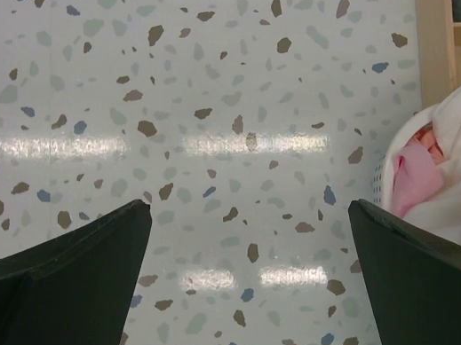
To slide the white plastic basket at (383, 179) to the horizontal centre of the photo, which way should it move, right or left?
left

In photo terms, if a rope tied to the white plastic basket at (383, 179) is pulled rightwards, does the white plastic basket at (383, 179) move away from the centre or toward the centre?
away from the centre

